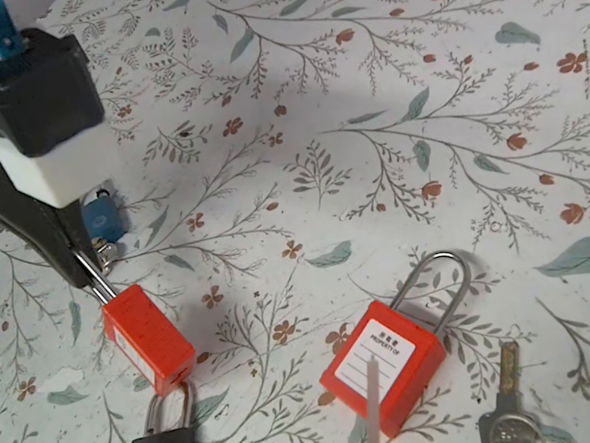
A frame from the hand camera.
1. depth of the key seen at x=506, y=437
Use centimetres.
20.8
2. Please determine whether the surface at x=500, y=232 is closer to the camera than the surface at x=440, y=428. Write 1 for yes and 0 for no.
0
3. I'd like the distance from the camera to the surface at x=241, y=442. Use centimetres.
27.0
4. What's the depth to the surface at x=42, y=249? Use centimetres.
28.6
